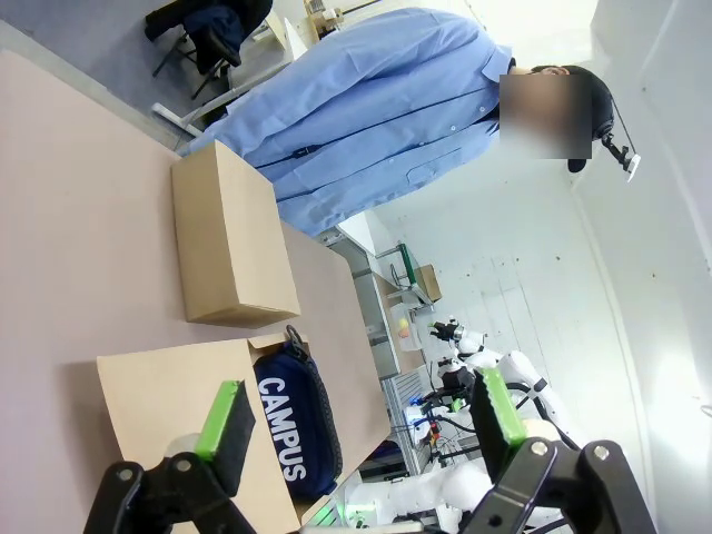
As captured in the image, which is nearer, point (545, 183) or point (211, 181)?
point (211, 181)

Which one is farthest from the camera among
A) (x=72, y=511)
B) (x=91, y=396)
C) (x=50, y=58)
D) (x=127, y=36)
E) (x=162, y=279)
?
(x=127, y=36)

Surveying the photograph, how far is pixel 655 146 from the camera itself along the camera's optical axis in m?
2.036

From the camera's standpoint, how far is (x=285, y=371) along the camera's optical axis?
0.515m

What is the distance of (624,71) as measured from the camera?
6.755 ft

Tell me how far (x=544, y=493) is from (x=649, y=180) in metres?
3.022

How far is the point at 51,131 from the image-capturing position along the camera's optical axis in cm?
32.9

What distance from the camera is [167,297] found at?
1.516 ft

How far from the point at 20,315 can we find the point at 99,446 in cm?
13.8

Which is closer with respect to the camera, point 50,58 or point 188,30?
point 50,58

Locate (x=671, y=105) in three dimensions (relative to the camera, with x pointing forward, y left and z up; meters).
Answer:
(1.723, -1.883, 1.001)

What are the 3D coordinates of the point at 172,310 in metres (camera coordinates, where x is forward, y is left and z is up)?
(0.466, 0.227, -0.047)

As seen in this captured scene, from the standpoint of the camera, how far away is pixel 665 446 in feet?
8.193

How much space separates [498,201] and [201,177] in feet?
11.568

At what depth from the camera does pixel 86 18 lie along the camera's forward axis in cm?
129.8

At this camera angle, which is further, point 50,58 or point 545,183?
point 545,183

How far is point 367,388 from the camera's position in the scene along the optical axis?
3.693 feet

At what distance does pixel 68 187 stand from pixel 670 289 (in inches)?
126.42

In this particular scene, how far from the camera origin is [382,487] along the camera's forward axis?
1.033 meters

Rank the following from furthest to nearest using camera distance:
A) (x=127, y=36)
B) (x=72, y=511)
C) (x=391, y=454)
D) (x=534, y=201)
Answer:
(x=534, y=201), (x=391, y=454), (x=127, y=36), (x=72, y=511)

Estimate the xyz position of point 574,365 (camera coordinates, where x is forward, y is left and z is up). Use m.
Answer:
(3.127, -1.921, -0.812)

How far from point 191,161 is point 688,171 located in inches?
102.71

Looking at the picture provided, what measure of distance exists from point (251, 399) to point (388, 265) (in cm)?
221.6
